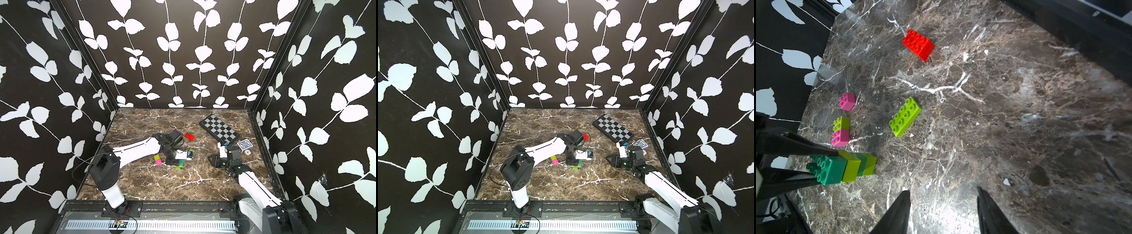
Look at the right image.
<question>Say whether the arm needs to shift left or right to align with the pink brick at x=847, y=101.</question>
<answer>It's left for the pink brick at x=847, y=101.</answer>
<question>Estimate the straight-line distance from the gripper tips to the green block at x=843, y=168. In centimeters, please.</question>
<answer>Around 17.6 cm to the green block at x=843, y=168.</answer>
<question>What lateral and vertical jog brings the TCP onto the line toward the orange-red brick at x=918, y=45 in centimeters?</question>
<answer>4.5 cm to the left and 9.6 cm up, roughly.</answer>
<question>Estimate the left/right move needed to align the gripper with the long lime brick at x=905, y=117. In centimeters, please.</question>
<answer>Roughly 6.4 cm to the left for the long lime brick at x=905, y=117.</answer>
